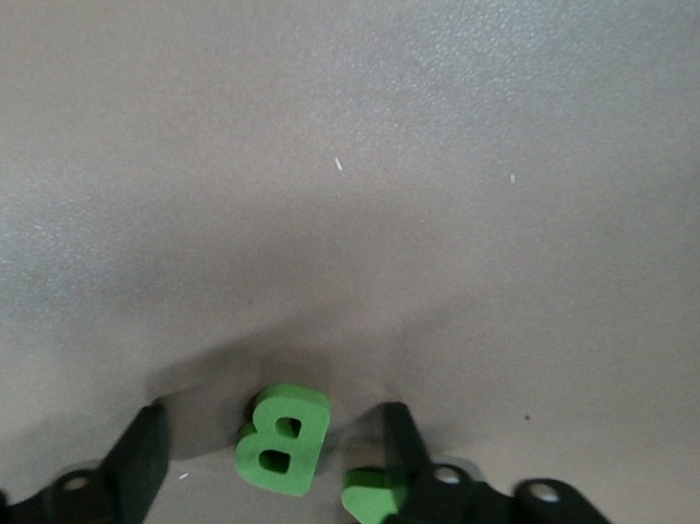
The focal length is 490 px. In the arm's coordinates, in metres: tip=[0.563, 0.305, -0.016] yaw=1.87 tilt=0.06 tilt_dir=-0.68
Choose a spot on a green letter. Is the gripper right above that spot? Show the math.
Green letter: at (276, 454)
Going straight down, the gripper lands at: (274, 422)
Error right in the picture ≈ 0.001 m
Error up in the picture ≈ -0.006 m
Picture right, in the arm's axes = (cos(yaw), sin(yaw)) = (cos(1.87), sin(1.87)) = (-0.295, 0.956)
Picture up, in the arm's axes = (-sin(yaw), cos(yaw)) = (-0.956, -0.295)
Move = error right * picture right + error up * picture up = 0.001 * (-0.295, 0.956) + (-0.006) * (-0.956, -0.295) = (0.005, 0.003) m
Goal = tip + move = (0.563, 0.305) + (0.005, 0.003) = (0.568, 0.308) m
Distance to move = sqrt(0.005^2 + 0.003^2) = 0.006 m
Lined up (within 0.02 m)? 0.006 < 0.02, so yes
